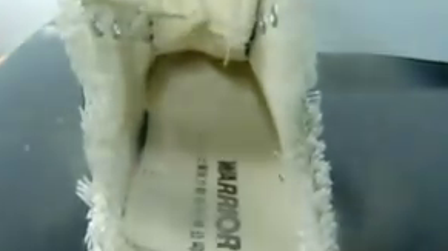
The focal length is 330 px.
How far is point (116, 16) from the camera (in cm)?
12.6
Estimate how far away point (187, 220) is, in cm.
11.6
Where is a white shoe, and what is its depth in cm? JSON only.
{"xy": [211, 245], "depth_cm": 10.7}
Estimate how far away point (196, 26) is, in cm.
16.2
